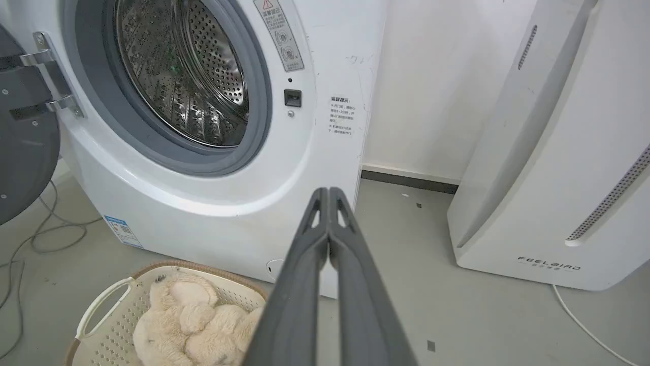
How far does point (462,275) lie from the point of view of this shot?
About 26.0 inches
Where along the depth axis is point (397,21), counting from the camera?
About 26.3 inches
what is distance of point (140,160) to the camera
About 18.5 inches
